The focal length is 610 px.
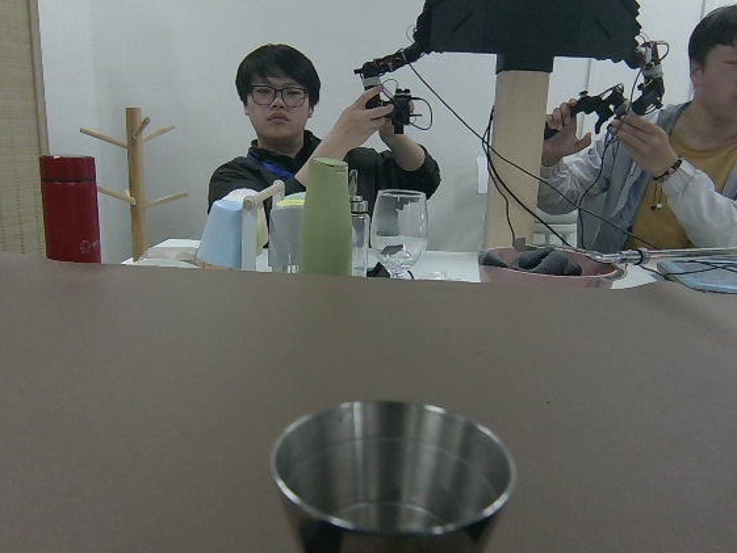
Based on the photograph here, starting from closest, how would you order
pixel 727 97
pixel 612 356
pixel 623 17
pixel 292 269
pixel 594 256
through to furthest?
pixel 612 356 < pixel 292 269 < pixel 594 256 < pixel 623 17 < pixel 727 97

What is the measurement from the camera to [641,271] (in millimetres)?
1292

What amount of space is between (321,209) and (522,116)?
0.660 meters

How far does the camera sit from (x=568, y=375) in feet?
1.507

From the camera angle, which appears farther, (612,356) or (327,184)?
(327,184)

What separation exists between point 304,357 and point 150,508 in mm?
201

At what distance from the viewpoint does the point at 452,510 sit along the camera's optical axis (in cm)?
19.8

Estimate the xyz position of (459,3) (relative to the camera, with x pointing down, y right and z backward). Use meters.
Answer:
(-0.538, 0.178, -1.200)

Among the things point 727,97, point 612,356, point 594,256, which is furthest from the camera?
point 727,97

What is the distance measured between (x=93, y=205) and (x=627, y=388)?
25.88 inches

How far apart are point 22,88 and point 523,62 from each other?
1363 mm

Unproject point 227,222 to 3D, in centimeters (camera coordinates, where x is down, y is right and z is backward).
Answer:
(-7.4, -19.3, -84.0)

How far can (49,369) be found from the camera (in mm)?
431

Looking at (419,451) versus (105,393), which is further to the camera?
(105,393)

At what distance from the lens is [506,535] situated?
27.7 centimetres

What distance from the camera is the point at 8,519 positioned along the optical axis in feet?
0.896

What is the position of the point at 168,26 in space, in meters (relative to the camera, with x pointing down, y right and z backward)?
(-0.992, -0.793, -2.429)

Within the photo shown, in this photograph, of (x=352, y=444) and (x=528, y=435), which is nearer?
(x=352, y=444)

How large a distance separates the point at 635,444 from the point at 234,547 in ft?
0.782

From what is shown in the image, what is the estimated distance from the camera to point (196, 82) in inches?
97.90

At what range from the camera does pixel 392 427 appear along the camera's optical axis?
0.210 m

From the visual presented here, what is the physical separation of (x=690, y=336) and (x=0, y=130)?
1.725m

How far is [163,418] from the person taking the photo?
371 millimetres
